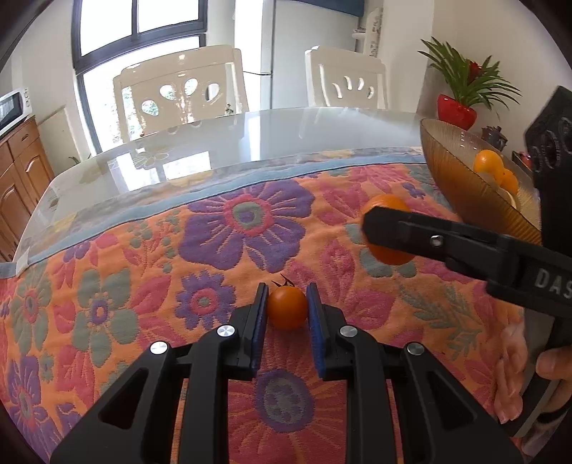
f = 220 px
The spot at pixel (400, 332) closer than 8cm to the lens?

no

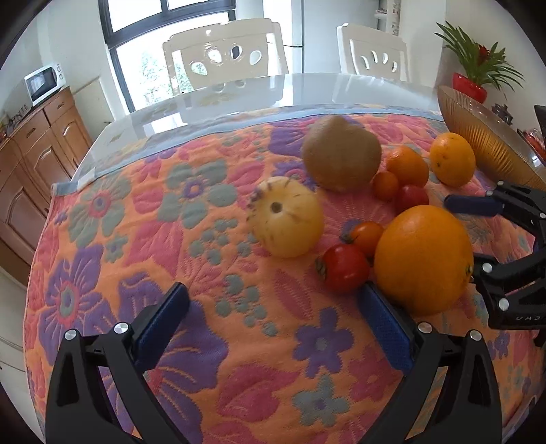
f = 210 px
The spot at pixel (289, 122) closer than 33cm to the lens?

yes

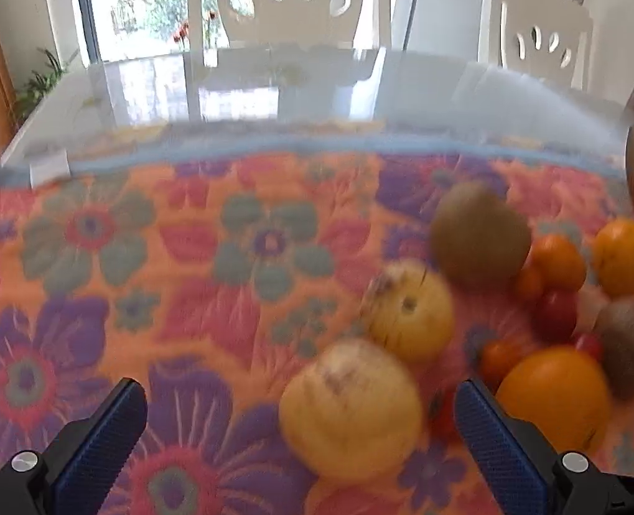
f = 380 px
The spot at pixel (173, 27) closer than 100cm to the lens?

no

